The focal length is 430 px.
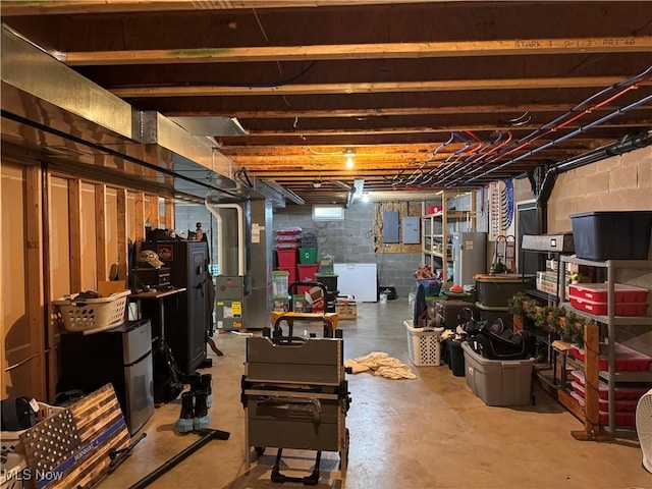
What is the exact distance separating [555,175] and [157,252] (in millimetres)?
4218

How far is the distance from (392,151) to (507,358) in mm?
2105

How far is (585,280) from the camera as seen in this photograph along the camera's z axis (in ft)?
11.5

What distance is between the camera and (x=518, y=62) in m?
2.21

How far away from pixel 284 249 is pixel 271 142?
5241 mm

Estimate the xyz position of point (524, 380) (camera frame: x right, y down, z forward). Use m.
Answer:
(1.65, 1.13, 3.55)

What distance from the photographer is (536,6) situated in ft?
5.89

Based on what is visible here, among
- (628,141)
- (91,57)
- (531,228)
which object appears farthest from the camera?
(531,228)

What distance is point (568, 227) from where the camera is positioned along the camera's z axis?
173 inches

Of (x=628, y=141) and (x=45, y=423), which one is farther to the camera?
(x=628, y=141)

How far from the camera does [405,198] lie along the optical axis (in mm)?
9195

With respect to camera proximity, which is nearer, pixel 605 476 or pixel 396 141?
pixel 605 476

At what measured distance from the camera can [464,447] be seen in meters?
2.87

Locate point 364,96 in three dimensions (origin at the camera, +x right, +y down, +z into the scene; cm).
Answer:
(24, -93, 269)

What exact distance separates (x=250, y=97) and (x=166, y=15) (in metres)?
0.82

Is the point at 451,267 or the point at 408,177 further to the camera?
the point at 451,267

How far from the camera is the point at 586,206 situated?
3.98 meters

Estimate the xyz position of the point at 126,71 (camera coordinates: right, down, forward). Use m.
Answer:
(-1.08, -0.93, 2.31)

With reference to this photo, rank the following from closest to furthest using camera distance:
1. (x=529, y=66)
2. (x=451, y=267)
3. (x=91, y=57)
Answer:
(x=91, y=57) < (x=529, y=66) < (x=451, y=267)

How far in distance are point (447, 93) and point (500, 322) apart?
7.91 feet

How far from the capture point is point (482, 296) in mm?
4824

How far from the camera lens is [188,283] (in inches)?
166

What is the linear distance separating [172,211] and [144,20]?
3586 mm
